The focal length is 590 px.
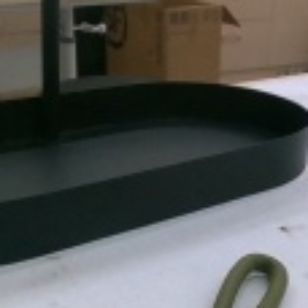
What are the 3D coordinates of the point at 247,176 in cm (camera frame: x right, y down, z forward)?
(5.3, 1.3, 32.9)

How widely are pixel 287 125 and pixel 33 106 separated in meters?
0.179

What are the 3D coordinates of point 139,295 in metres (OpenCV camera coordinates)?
(-0.006, 0.058, 0.239)

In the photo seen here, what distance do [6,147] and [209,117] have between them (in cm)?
15.8

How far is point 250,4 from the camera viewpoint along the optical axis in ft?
10.510

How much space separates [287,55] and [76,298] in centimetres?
338.1

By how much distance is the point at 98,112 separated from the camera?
440 millimetres

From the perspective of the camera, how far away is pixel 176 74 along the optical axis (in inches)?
99.16

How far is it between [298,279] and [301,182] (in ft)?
0.383

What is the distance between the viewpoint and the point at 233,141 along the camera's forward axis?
0.426 metres

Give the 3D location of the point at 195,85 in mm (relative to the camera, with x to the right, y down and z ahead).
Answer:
(33, -54, 462)

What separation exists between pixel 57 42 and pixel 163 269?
188mm

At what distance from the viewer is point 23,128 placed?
1.325 feet

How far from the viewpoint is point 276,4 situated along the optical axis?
3303 mm

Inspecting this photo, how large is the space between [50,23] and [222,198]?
0.522ft

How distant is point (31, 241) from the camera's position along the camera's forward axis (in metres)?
0.263

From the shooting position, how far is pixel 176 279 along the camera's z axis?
0.824ft

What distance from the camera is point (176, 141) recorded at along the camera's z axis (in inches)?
16.78
